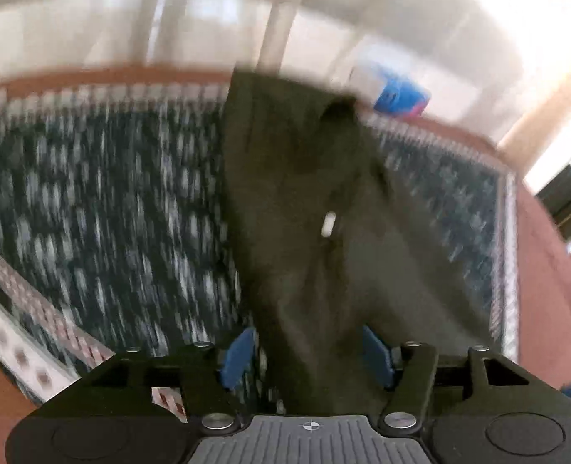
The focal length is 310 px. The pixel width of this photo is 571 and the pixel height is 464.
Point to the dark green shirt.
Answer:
(296, 207)

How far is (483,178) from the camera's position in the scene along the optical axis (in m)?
0.493

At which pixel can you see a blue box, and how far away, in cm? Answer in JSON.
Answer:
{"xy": [400, 96], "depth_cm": 47.3}

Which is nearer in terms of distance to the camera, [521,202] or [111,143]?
[111,143]

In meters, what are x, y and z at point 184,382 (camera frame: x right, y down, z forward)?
(-0.028, 0.040, 0.074)

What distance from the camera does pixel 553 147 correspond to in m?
0.603

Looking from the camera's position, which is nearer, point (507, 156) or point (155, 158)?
point (155, 158)

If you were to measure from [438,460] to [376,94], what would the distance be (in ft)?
1.736

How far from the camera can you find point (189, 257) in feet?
0.722

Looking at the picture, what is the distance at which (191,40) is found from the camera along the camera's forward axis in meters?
0.389

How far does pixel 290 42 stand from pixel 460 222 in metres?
0.370

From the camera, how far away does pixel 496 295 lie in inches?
12.42

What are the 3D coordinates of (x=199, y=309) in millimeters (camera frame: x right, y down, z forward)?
(-58, 51, 200)

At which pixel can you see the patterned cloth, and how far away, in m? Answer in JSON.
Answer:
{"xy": [101, 207], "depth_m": 0.218}

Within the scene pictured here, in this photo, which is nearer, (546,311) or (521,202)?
(546,311)

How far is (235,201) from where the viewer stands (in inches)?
9.30

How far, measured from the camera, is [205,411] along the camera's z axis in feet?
0.199

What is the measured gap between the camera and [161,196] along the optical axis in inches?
9.58

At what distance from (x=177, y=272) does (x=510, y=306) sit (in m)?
0.388

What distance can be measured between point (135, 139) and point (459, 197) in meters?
0.430
